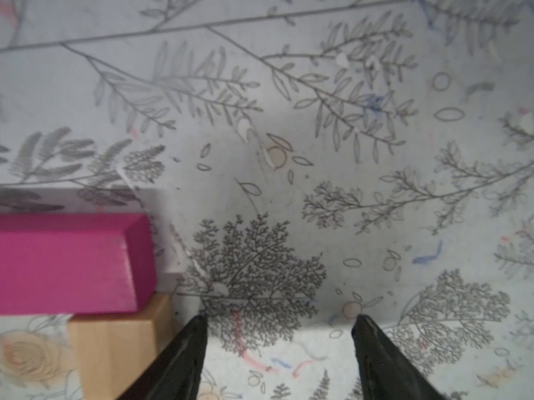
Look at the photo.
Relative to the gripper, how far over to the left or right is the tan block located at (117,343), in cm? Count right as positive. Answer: -5.9
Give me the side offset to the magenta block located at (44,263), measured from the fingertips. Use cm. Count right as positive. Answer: -7.4
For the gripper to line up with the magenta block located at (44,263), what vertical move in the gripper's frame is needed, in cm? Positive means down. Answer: -4.0
